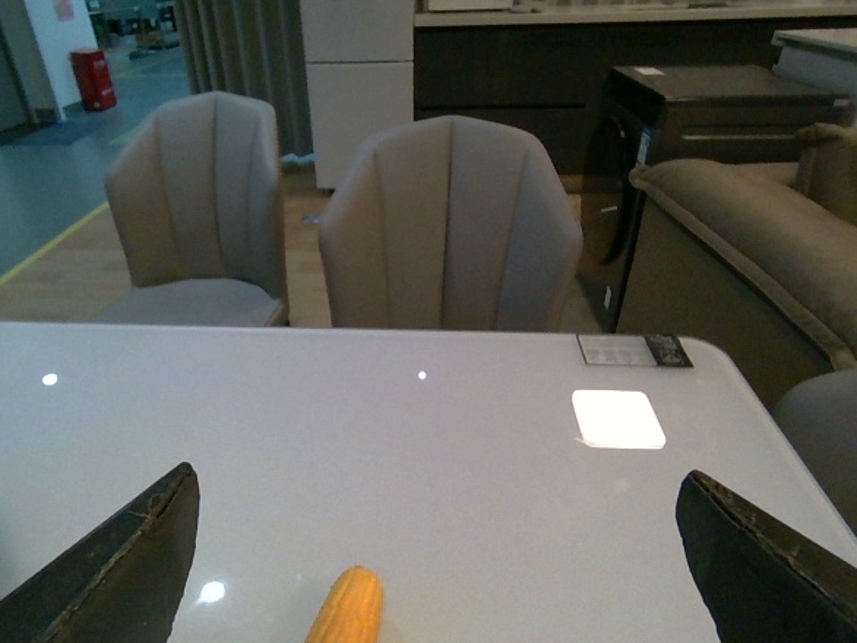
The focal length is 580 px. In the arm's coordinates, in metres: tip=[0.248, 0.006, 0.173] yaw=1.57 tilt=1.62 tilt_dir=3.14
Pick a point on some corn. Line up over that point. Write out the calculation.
Corn: at (335, 637)
Spot straight below the gripper: below the picture
Error right in the picture ≈ -0.051 m
Error up in the picture ≈ 0.170 m
Picture right, in the arm's axes = (cos(yaw), sin(yaw)) = (cos(1.57), sin(1.57)) = (0.001, 1.000)
Picture up, in the arm's axes = (-sin(yaw), cos(yaw)) = (-1.000, 0.001)
Move = error right × picture right + error up × picture up = -0.051 × (0.001, 1.000) + 0.170 × (-1.000, 0.001) = (-0.170, -0.051) m
New position = tip + move = (0.248, 0.006) + (-0.170, -0.051) = (0.078, -0.045) m
Distance to move = √((-0.170)² + (-0.051)²) = 0.177 m
Lined up already (within 0.02 m)? 0.177 ≥ 0.02, so no
